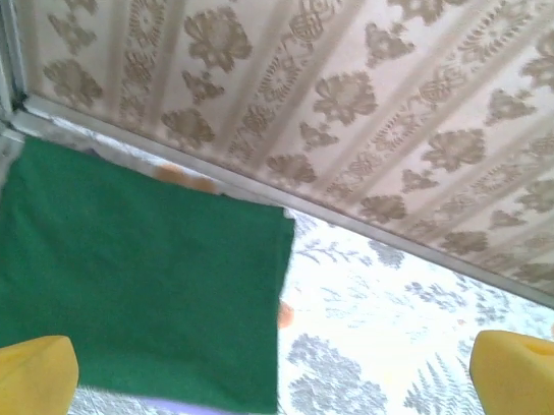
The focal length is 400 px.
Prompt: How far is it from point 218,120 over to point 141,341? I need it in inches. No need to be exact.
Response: 10 inches

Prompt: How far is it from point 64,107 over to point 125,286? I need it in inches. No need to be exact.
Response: 10 inches

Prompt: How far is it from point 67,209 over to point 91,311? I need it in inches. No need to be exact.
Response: 4 inches

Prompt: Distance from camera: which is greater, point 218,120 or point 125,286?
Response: point 218,120

